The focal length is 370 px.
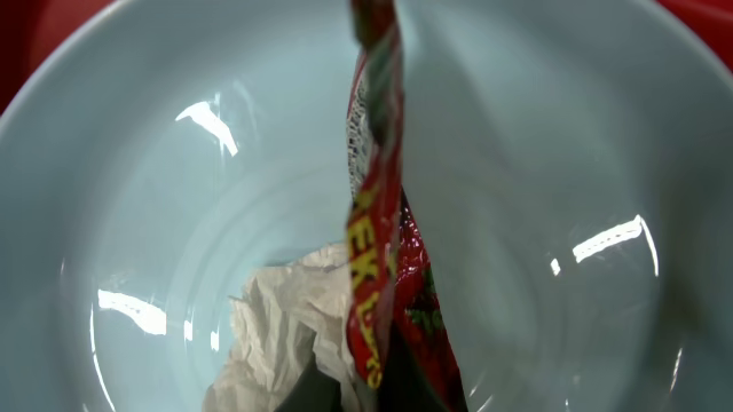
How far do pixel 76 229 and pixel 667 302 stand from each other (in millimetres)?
148

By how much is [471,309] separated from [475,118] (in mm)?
48

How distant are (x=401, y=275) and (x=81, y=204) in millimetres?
77

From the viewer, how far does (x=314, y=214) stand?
0.303 feet

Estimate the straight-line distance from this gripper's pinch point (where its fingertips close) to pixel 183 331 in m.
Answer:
0.05

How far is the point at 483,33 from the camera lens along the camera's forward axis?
0.253 feet

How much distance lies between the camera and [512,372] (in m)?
0.10

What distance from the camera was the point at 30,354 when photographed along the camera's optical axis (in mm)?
94

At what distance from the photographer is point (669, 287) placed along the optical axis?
3.66 inches

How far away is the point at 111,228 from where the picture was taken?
0.09 meters

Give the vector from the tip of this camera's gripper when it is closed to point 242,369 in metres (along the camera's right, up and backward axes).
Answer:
(-0.032, -0.008, 0.000)

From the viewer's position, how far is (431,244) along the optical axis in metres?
0.09

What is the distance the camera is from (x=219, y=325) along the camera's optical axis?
0.10 meters

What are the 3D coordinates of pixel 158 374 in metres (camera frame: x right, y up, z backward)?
(-0.056, -0.045, -0.098)

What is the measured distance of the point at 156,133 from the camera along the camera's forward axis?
83 mm

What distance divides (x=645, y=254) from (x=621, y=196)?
0.02m

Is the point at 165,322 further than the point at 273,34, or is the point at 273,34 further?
the point at 165,322

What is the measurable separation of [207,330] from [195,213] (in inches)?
1.25

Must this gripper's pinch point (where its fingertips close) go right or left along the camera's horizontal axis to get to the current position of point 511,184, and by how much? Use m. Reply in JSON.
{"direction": "right", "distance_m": 0.035}

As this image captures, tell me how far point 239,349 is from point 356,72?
7.5 centimetres

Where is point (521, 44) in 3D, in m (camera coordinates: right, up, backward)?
(0.032, 0.034, -0.076)

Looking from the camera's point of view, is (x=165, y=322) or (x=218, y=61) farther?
(x=165, y=322)

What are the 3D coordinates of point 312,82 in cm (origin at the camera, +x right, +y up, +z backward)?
(-1.3, 2.8, -8.4)
